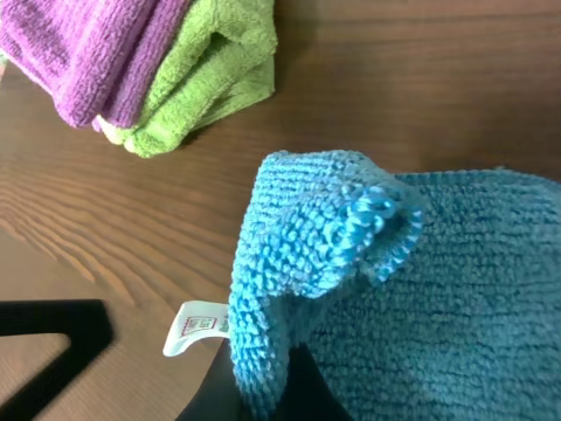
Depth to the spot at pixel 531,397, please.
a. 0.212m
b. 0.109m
b

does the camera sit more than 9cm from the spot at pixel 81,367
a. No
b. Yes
b

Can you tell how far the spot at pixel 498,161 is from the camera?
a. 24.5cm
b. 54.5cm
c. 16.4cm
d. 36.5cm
c

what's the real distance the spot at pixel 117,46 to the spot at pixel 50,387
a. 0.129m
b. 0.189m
b

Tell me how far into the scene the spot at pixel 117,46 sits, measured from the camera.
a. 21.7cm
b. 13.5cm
a

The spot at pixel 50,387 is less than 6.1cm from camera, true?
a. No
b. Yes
a

